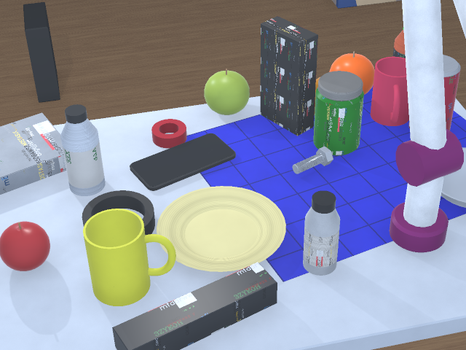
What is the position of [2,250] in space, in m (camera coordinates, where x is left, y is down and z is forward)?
(0.298, 0.097, 1.059)

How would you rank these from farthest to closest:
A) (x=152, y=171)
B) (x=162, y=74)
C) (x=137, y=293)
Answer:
(x=162, y=74)
(x=152, y=171)
(x=137, y=293)

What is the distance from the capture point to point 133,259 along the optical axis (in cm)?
100.0

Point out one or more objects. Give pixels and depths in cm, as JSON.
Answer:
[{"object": "mug", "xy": [123, 263], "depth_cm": 99.5}, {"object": "box", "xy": [288, 74], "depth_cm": 127.5}]

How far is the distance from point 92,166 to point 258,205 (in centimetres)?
24.6

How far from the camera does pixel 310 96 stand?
1300mm

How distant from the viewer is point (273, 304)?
40.64 inches

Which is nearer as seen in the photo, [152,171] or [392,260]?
[392,260]

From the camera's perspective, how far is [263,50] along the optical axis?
129.5 centimetres

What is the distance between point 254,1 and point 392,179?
2273 mm

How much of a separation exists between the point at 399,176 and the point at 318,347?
35.8cm

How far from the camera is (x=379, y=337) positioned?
3.277 ft

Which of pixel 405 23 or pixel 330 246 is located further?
pixel 330 246

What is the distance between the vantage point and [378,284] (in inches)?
41.71

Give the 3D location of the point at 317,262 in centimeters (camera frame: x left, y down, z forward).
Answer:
(-10.9, 11.4, 106.0)

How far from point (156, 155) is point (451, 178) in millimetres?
450

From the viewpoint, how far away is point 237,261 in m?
1.08

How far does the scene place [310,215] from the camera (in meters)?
1.03
